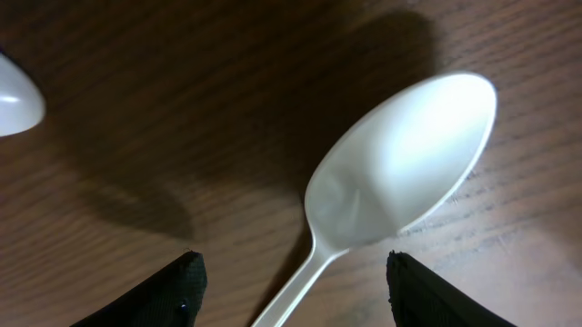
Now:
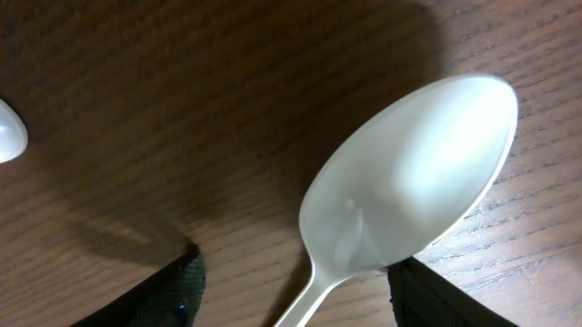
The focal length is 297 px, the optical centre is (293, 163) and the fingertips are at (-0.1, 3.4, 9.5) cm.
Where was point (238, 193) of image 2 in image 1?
[236, 162]
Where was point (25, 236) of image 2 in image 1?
[38, 205]
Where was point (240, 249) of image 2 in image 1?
[240, 218]
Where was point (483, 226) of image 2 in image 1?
[462, 196]
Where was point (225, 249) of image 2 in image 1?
[226, 218]
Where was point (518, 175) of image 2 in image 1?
[492, 147]
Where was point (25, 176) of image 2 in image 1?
[40, 145]
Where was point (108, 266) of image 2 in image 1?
[116, 234]
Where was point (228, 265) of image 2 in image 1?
[229, 235]
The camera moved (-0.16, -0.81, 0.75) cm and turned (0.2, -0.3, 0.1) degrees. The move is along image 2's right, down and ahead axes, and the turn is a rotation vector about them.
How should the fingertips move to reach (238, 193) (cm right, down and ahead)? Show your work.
Match in image 1: (236, 162)
Lens distortion: small
Corrected for the turn = (236, 162) rotated by (-0.2, 0.3, -0.1) degrees = (238, 163)
Disparity in y = 163 - 193 = -30 px
Pixels from centre = 163 - 163 = 0 px
Depth = (focal length * move down - pixels from centre * move ahead) / disparity = (297 * (-0.81) - 0 * 0.75) / (-30) = (-240.57 - 0) / (-30) = -240.57 / (-30) = 8.0 cm
Right of the camera = (x - centre x) * depth / focal length = (238 - 293) * 8.0 / 297 = -1.5 cm
Down from the camera = (y - centre y) * depth / focal length = (193 - 163) * 8.0 / 297 = 0.8 cm
Offset = (right, down, depth) - fingertips = (-1.5, 0.8, 8.0) - (-0.1, 3.4, 9.5) = (-1.4, -2.6, -1.5) cm
Would closing now pinch that exact spot? no
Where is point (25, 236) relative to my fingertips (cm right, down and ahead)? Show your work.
Match in image 1: (38, 205)
Lens distortion: small
Corrected for the turn = (38, 205) rotated by (-0.2, 0.3, -0.1) degrees = (41, 206)
Disparity in y = 206 - 236 = -30 px
Pixels from centre = 206 - 163 = 43 px
Depth = (focal length * move down - pixels from centre * move ahead) / disparity = (297 * (-0.81) - 43 * 0.75) / (-30) = (-240.57 - 32.25) / (-30) = -272.82 / (-30) = 9.1 cm
Right of the camera: about -8.4 cm
Down from the camera: about 2.3 cm
Offset = (right, down, depth) - fingertips = (-8.4, 2.3, 9.1) - (-0.1, 3.4, 9.5) = (-8.3, -1.1, -0.4) cm
Would closing now pinch that exact spot? no
